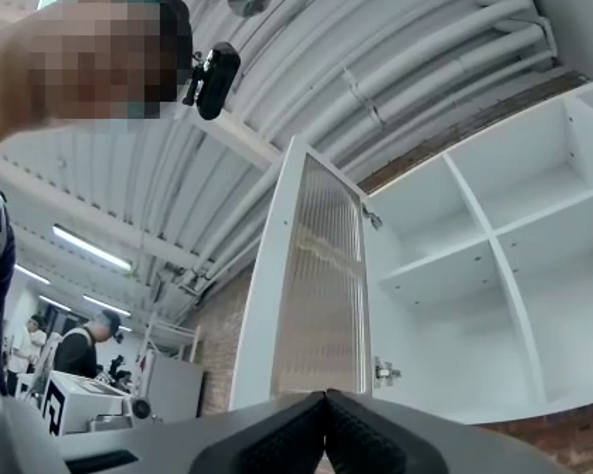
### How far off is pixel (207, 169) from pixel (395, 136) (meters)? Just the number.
1.51

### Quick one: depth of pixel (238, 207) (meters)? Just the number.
1.62

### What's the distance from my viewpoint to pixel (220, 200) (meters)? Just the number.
2.10

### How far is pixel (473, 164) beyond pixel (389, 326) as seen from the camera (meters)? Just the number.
0.08

